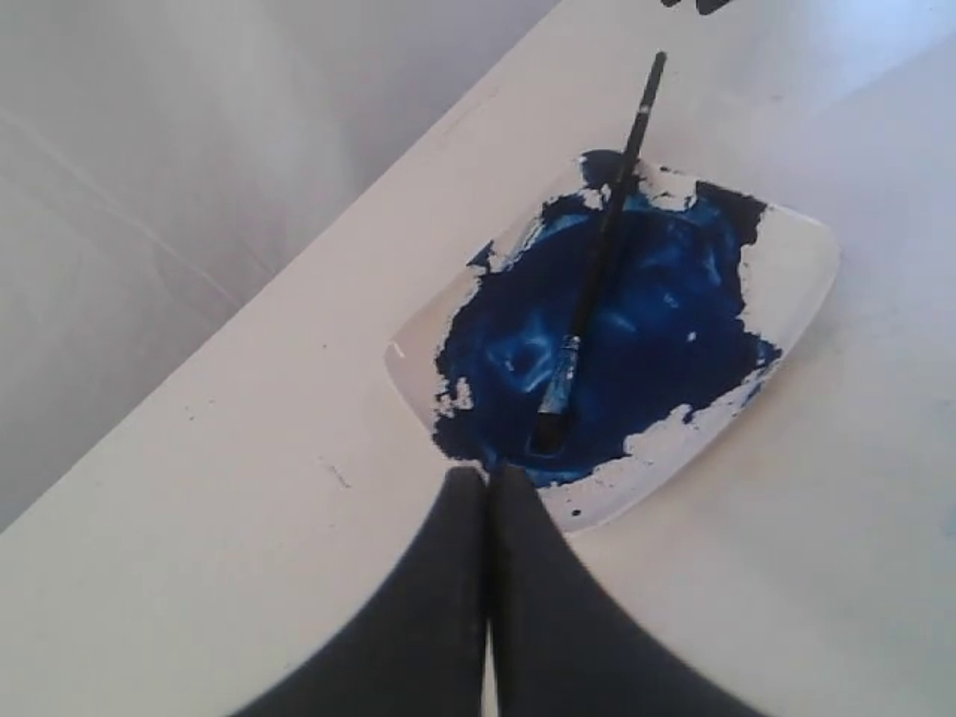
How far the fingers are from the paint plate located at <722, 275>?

34.7 centimeters

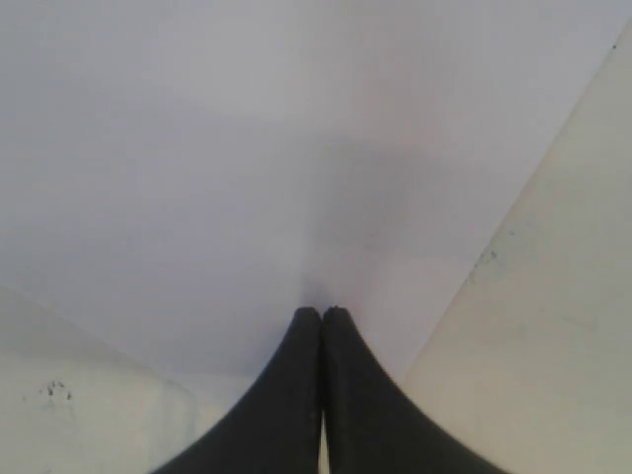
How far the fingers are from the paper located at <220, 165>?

5.2 centimeters

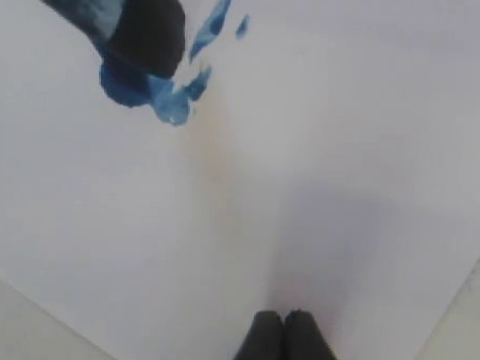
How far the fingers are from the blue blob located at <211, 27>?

8.4 centimeters

